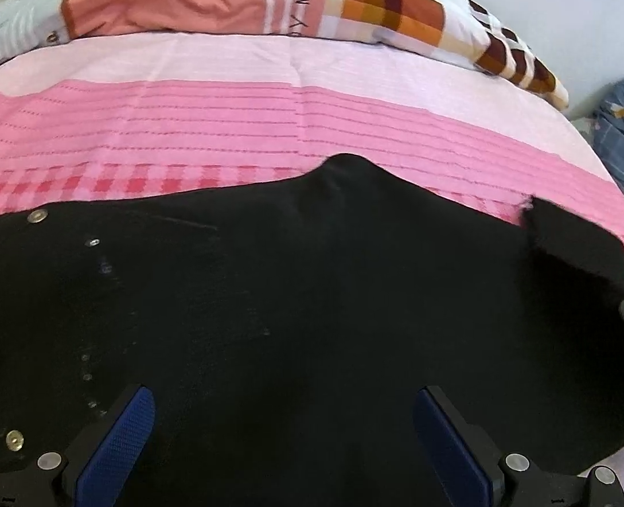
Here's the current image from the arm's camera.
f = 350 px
Is the black pants at pixel (281, 337) farther from the camera than the point at (188, 57)? Return a boolean.
=> False
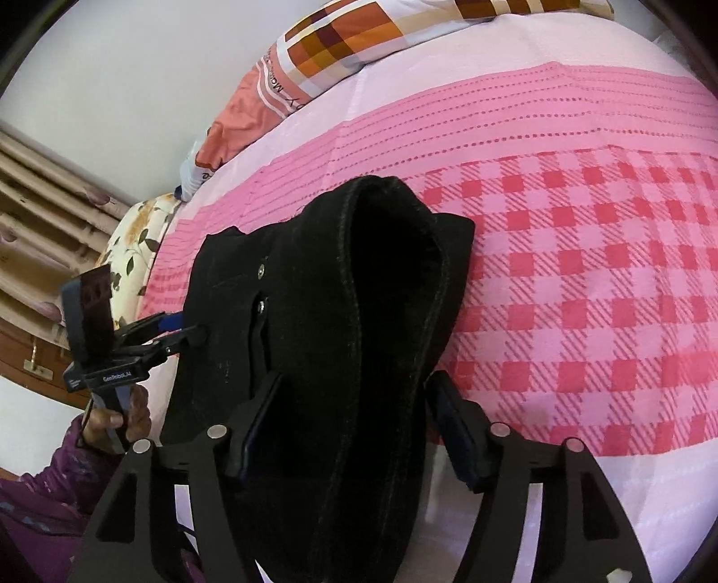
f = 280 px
Is the point at (474, 80) farther from the camera than the floral cushion at pixel (134, 242)? Return a boolean.
=> False
